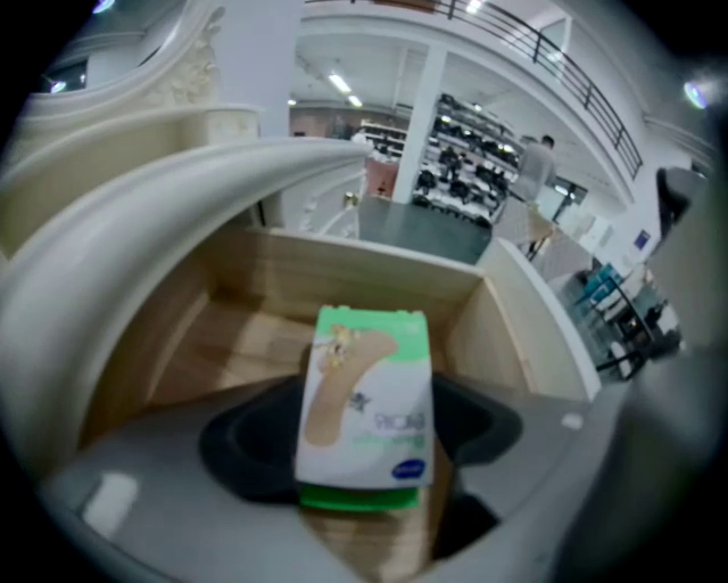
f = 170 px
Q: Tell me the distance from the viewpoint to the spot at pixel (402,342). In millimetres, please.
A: 93 mm
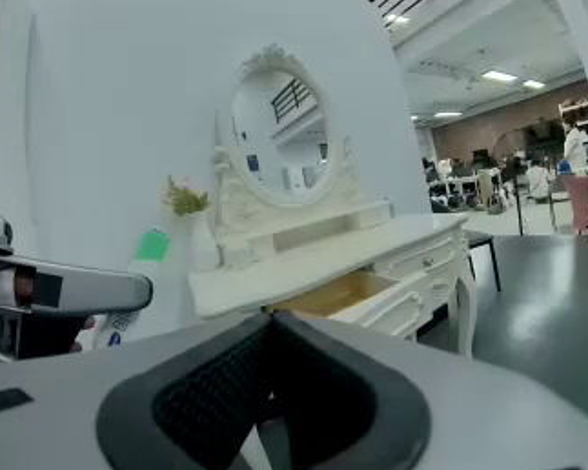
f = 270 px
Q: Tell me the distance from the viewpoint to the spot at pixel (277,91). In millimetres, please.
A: 1071 mm
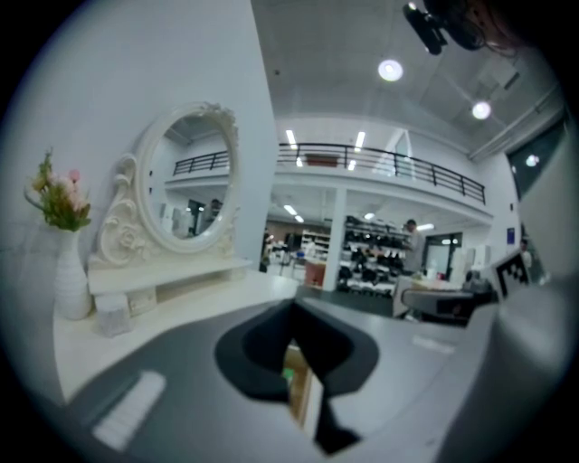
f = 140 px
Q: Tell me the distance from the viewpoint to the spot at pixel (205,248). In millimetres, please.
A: 581 mm
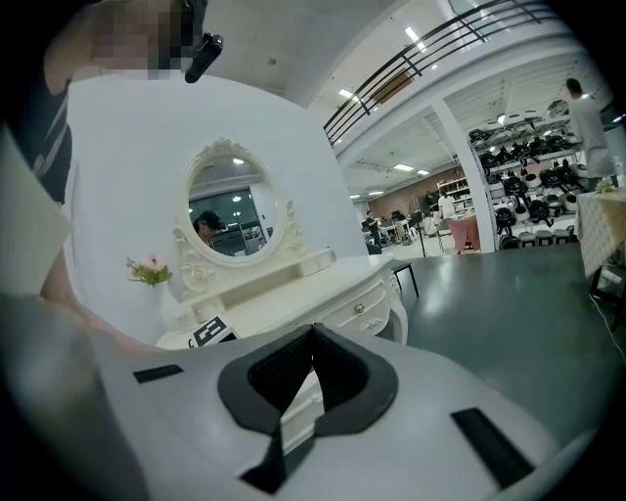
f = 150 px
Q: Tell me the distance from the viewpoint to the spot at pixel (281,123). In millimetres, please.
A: 848 mm
